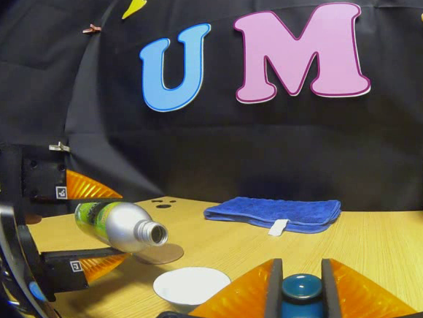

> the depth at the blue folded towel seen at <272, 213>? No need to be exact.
60 centimeters
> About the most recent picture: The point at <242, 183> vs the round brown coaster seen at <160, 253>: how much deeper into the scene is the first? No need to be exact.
36 centimeters
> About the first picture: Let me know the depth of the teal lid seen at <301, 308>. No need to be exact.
9 centimeters
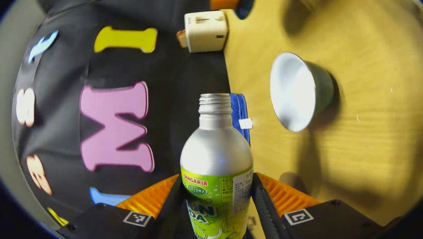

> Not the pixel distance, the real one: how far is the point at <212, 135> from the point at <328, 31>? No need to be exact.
17 centimeters
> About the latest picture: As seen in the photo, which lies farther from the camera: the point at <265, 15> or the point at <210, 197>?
the point at <265, 15>
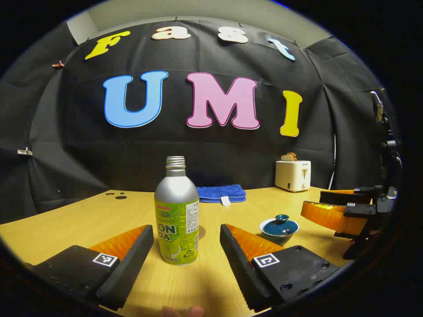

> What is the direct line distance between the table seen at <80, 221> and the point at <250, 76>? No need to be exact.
96 centimeters
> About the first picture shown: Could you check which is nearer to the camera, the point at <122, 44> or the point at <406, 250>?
the point at <406, 250>
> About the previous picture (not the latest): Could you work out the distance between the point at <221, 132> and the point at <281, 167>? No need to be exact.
22 centimeters
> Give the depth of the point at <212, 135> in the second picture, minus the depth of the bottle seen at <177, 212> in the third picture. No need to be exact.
-4 centimeters
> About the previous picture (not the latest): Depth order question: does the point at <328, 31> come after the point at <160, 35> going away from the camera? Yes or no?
no
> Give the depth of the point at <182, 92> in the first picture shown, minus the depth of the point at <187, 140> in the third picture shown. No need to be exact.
26 centimeters
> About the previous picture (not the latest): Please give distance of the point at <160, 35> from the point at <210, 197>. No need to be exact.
74 centimeters
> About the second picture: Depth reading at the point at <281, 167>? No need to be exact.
27 centimeters
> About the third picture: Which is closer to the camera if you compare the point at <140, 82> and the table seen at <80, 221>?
the table seen at <80, 221>
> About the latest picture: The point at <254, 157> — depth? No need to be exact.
70 centimeters
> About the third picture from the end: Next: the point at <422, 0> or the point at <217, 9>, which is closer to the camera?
the point at <422, 0>
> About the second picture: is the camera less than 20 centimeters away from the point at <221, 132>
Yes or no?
yes
